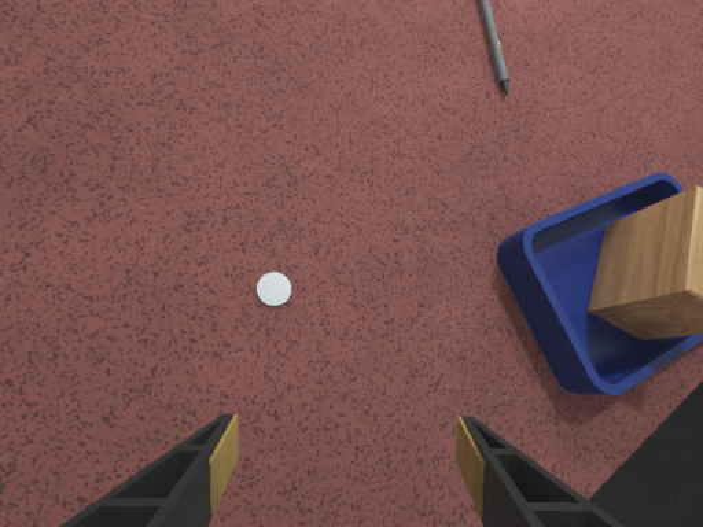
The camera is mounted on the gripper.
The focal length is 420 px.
camera depth of the pen at (x=494, y=44) (centimetres):
32.9
measured distance the pen at (x=494, y=44) to point (x=577, y=155) (centimetres):
11.0
depth of point (x=161, y=137) (centimetres):
24.6
distance from the tray at (x=574, y=287) to the coin at (x=273, y=288) (centimetres):
20.6
camera depth of the coin at (x=273, y=288) (centimetres):
23.6
range to the block at (x=654, y=269) (centimetres):
24.8
